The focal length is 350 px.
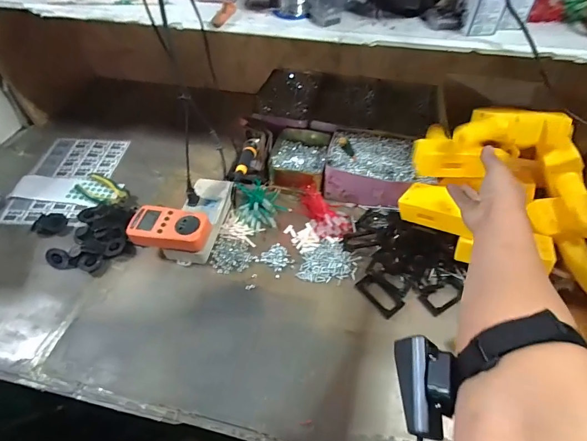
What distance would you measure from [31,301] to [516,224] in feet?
2.261

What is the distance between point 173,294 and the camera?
0.574 meters

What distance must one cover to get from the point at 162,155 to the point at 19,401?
29.05 inches

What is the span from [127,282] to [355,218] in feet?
1.384

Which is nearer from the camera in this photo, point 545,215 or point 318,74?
point 545,215

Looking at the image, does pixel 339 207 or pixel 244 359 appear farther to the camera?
pixel 339 207

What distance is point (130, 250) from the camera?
623 millimetres

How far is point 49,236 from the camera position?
646mm

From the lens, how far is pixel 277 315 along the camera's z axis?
54.5 centimetres

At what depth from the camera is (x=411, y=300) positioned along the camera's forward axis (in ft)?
1.846

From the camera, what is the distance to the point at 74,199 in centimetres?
70.8

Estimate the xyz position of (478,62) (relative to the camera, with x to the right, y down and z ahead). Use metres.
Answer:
(0.417, -0.356, 0.790)

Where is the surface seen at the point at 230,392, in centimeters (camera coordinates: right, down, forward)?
(-8.6, 23.3, 47.6)

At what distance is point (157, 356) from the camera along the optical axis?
50.8cm

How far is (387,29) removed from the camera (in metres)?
0.522

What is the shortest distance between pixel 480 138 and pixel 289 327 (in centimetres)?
41.3

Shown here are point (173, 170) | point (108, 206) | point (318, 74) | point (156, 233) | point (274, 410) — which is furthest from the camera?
point (318, 74)

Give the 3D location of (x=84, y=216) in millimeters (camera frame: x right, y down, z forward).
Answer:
(-396, -7, 662)

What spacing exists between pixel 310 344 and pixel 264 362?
0.071 meters

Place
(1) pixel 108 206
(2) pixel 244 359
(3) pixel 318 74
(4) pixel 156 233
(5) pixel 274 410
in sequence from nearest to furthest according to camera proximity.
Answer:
1. (5) pixel 274 410
2. (2) pixel 244 359
3. (4) pixel 156 233
4. (1) pixel 108 206
5. (3) pixel 318 74

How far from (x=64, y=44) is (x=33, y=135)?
0.234 metres

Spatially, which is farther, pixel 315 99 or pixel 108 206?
pixel 315 99

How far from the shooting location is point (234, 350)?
514mm
